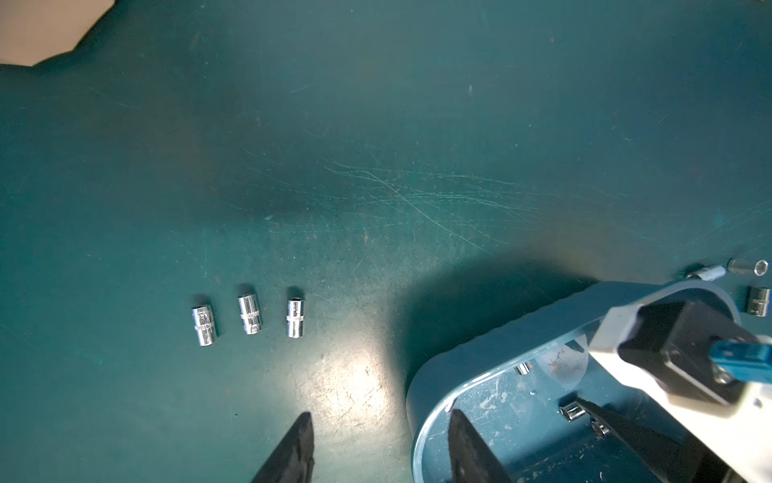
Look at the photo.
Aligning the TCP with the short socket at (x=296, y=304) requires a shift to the left.
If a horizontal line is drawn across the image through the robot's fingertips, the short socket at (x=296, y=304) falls above it.
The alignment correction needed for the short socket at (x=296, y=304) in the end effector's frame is 61 mm to the left and 30 mm down.
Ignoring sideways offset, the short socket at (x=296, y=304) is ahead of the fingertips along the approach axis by 93 mm.
